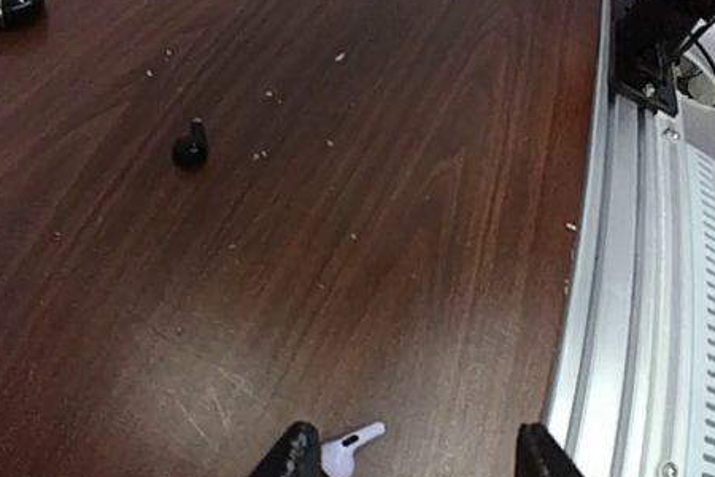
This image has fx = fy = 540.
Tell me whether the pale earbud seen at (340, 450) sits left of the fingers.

Yes.

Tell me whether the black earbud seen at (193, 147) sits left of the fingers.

Yes.

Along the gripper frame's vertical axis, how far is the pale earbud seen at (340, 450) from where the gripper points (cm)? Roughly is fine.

It's 9 centimetres down in the gripper's frame.

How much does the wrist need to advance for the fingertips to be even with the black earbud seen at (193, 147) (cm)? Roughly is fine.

18 centimetres along the approach axis.

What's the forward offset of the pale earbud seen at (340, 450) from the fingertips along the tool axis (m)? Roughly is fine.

About 0.06 metres along the axis.

